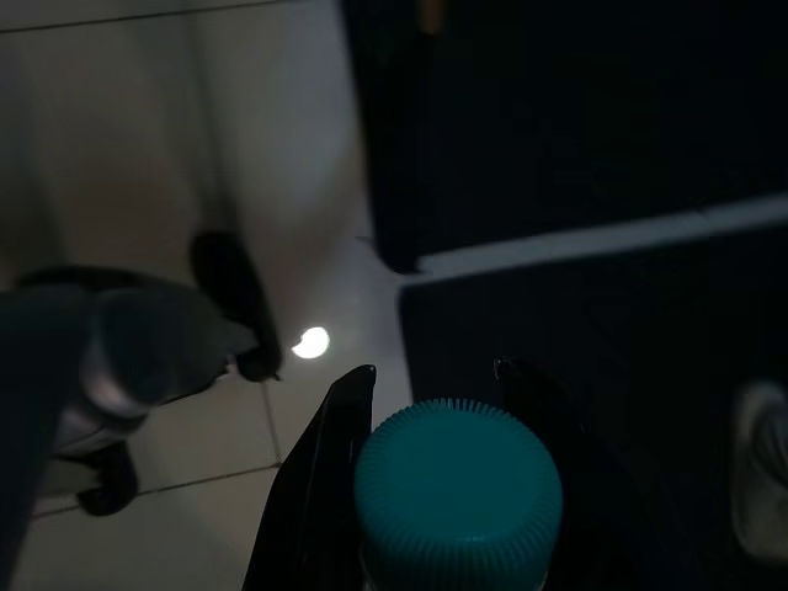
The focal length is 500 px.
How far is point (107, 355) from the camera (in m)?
0.26
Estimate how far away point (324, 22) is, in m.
0.59
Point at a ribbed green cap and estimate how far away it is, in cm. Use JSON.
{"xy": [458, 485], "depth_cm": 6.5}
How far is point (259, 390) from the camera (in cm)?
62.2
